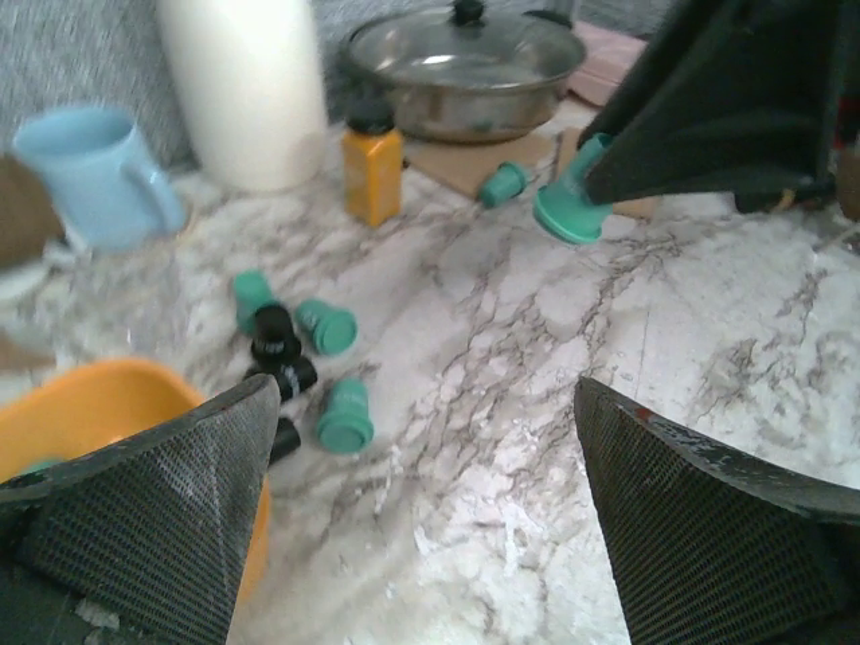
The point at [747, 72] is 9.6 inches above the counter.
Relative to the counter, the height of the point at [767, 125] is 9.1 inches.
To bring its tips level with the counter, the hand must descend 7.4 inches.
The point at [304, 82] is 4.0 inches above the counter.
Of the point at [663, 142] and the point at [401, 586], the point at [401, 586] is lower.
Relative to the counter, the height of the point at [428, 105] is 2.4 inches.
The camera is 12.3 inches above the counter.
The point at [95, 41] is 4.3 inches above the counter.
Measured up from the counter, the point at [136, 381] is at 2.1 inches.
